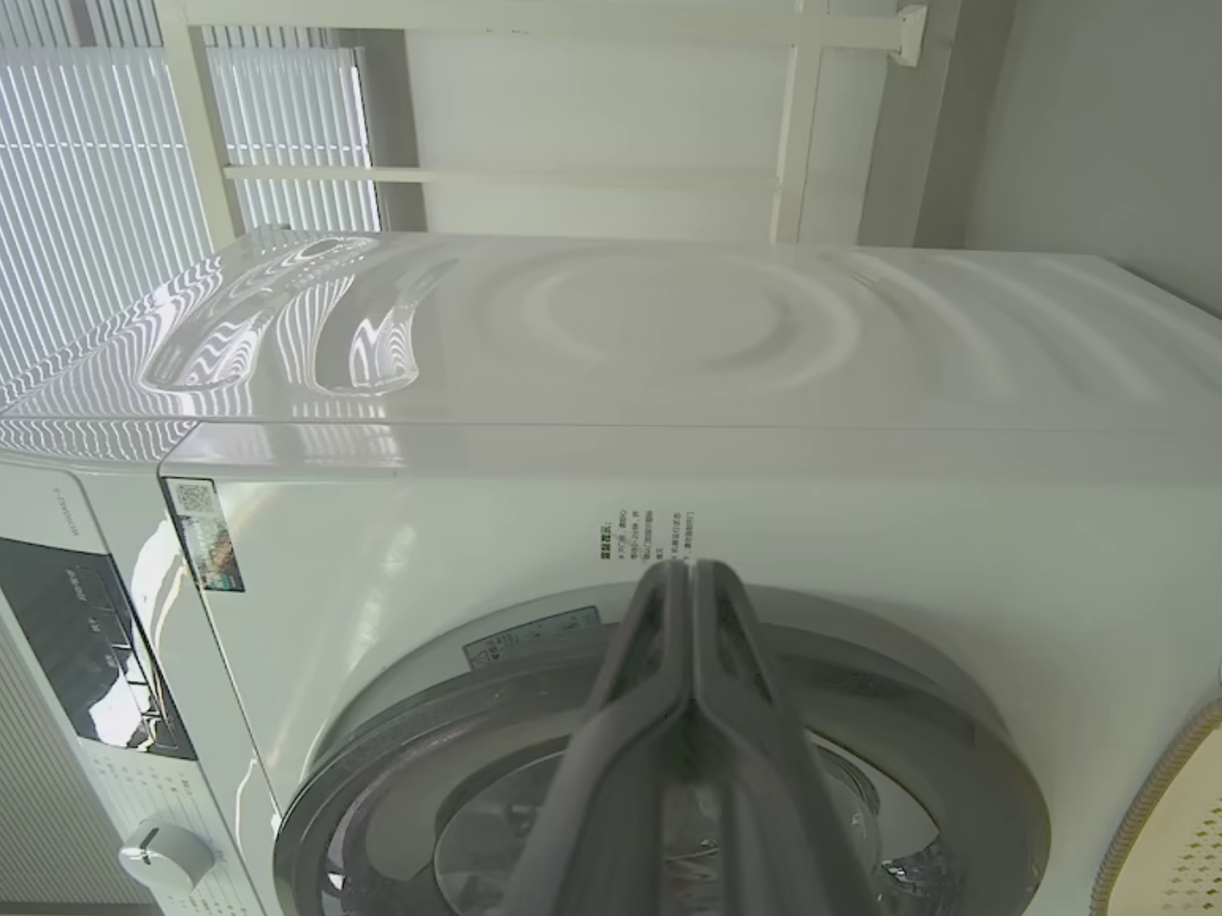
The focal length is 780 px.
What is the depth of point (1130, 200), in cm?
74.2
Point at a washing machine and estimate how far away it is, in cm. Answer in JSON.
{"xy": [322, 499], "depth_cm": 37.5}
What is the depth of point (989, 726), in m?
0.433
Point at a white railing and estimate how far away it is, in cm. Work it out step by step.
Location: (807, 27)
Edges: (168, 67), (820, 67)
Size in the image = 820 − 168 = 652 px
True size ≈ 91.4 cm
Depth = focal length × true size / size in the image = 780 × 91.4 / 652 = 109.3 cm
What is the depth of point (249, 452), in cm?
38.5
